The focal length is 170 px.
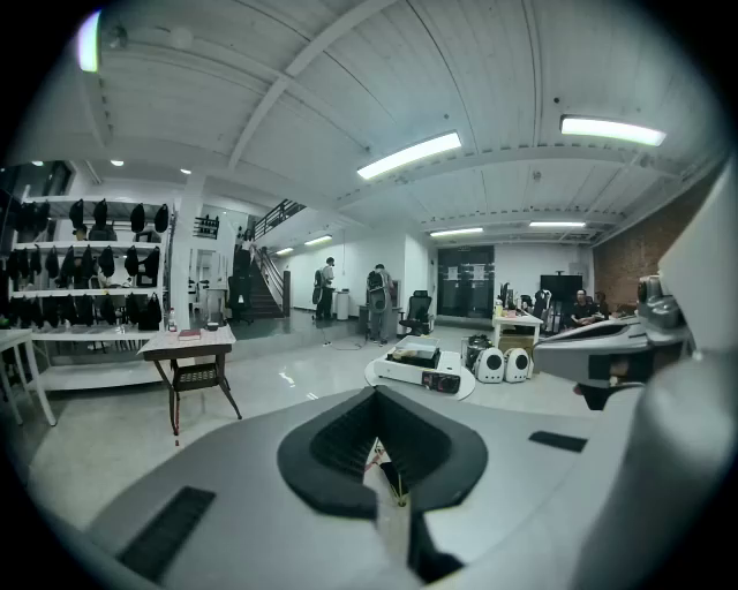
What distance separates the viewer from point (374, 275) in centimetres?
324.5

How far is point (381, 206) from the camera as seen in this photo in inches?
133.01

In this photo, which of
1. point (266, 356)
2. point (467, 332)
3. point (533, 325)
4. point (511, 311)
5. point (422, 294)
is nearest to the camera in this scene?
point (533, 325)

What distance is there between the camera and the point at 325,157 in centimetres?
191.4

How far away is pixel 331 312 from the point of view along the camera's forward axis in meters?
4.419

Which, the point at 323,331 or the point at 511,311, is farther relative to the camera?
the point at 323,331

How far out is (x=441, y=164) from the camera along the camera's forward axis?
1.920 metres

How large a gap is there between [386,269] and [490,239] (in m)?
3.171

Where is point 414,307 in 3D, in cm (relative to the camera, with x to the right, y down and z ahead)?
(95.3, 20.5, 378.2)

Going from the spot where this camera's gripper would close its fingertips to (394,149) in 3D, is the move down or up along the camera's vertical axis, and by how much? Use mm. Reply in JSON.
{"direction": "up", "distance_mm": 1880}

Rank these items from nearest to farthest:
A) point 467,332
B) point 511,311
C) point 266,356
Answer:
point 511,311
point 266,356
point 467,332

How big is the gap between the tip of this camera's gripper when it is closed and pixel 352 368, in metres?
2.296

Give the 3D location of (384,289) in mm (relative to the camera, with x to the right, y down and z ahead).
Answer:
(244, -148, 3206)

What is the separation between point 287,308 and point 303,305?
3.773ft

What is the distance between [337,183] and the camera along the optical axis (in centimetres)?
257.7

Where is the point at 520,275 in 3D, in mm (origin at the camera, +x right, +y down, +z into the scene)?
(4121, -607, 3945)

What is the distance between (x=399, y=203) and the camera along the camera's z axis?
125.82 inches

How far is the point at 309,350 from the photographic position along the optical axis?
2.765 meters

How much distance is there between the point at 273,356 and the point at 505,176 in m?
4.421

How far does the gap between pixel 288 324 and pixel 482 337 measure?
3524 mm

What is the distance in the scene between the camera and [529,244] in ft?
12.305

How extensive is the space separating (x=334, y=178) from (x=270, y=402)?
3082 mm

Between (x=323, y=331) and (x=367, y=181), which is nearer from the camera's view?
(x=367, y=181)

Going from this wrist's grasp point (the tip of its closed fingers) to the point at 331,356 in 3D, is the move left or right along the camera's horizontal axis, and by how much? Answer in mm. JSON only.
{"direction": "left", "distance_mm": 625}

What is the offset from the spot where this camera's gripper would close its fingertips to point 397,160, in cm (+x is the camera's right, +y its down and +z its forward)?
(26.3, -149.5, 143.4)

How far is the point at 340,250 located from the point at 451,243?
10.935 ft
